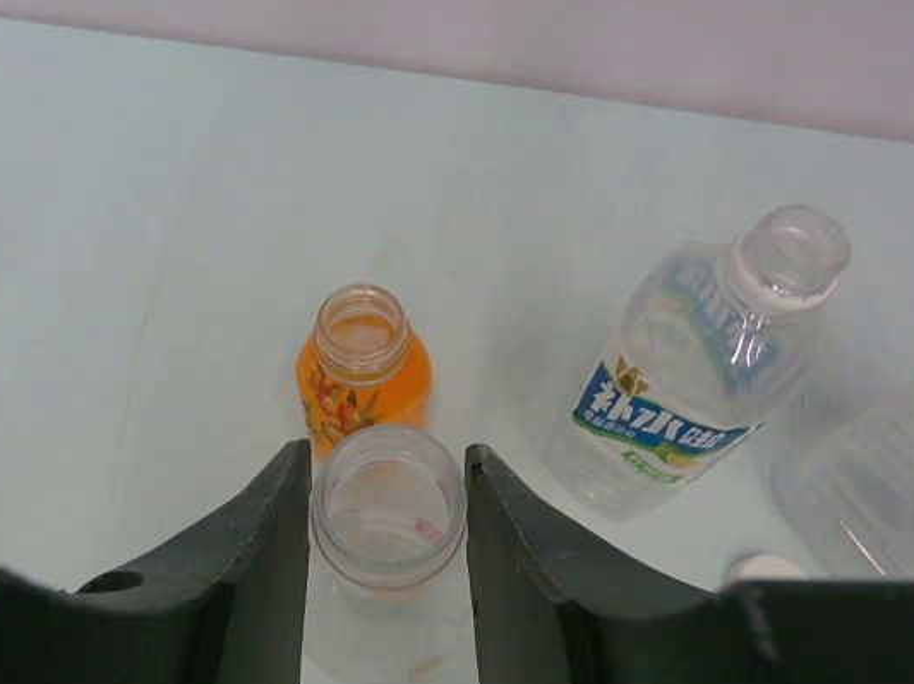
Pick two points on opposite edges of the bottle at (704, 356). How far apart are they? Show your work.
Real size: about 6.2 cm
Edges: (633, 297), (771, 412)
Size in the image = sqrt((771 - 633)^2 + (412 - 297)^2) = 180 px
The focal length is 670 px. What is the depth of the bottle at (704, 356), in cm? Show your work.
Distance = focal length * real size / size in the image = 670 * 6.2 / 180 = 23.1 cm
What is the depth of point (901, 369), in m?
0.400
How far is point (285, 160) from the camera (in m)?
0.467
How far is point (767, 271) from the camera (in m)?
0.199
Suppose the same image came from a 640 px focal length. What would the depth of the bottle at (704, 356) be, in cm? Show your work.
Distance = focal length * real size / size in the image = 640 * 6.2 / 180 = 22.0 cm
